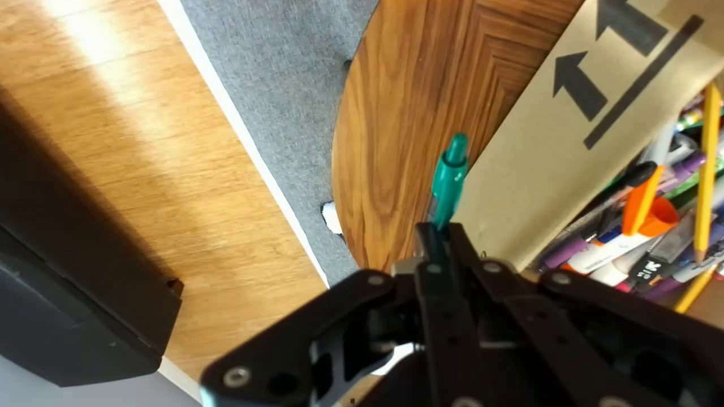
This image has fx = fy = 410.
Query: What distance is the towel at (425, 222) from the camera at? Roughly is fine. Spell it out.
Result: Not in the image.
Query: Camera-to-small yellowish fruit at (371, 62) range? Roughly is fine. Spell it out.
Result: No small yellowish fruit in view.
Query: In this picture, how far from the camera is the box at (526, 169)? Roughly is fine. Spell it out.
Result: Ten inches.
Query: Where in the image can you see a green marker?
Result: (451, 181)
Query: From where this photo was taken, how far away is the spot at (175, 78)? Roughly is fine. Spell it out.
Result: Forty-nine inches.
